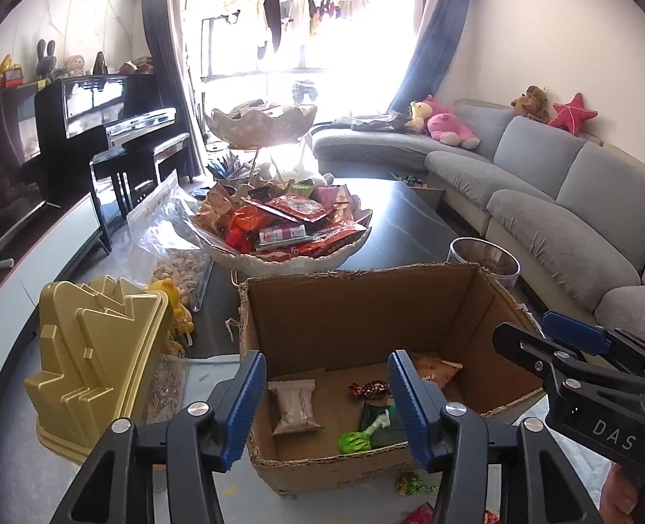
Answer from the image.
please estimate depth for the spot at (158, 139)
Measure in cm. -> About 174.9 centimetres
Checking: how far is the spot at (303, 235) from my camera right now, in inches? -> About 15.4 inches
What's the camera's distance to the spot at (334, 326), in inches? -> About 10.4 inches
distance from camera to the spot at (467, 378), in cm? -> About 26.9 centimetres
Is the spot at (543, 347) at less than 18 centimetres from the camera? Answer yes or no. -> Yes
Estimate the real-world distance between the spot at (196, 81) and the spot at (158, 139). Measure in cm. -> About 198.5 centimetres
